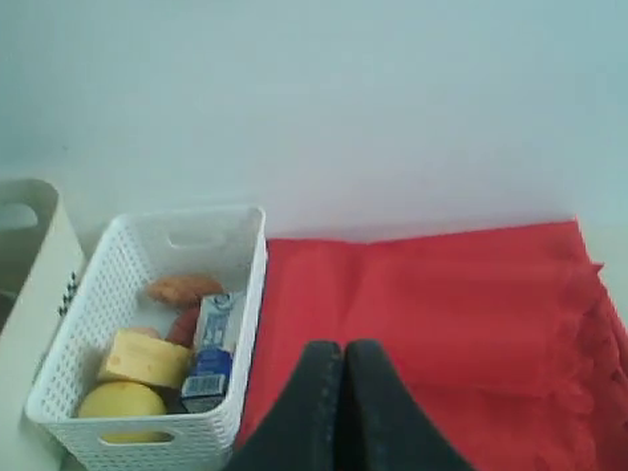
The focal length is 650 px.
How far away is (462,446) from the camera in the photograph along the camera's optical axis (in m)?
0.473

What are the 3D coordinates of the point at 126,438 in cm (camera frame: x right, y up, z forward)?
(-12.9, -14.0, 46.9)

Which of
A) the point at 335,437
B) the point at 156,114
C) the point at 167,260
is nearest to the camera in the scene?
the point at 335,437

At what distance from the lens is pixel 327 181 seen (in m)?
0.583

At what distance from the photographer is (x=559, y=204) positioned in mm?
599

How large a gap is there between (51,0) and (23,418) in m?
0.294

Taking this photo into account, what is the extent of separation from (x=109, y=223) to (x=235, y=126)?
0.167 metres

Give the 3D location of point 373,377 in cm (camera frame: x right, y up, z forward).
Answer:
(0.9, -2.2, 10.0)

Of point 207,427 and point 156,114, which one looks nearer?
point 207,427

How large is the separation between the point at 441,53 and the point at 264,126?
0.509ft

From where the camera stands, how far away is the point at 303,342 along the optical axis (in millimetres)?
536

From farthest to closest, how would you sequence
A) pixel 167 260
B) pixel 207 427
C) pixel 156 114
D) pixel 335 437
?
pixel 167 260 > pixel 156 114 > pixel 207 427 > pixel 335 437

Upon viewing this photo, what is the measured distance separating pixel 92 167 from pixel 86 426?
0.226 m

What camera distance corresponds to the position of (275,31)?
1.584ft

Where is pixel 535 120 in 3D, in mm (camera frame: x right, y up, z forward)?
(184, 96, 535)

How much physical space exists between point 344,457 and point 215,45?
0.437 m

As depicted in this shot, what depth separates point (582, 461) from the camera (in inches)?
17.94

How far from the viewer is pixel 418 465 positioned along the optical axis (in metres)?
0.078

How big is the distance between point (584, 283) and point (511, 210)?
3.81 inches

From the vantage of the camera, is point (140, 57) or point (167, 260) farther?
point (167, 260)

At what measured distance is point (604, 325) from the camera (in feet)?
1.714

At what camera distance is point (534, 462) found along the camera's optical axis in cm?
45.8

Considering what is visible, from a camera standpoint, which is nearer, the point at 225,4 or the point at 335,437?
the point at 335,437
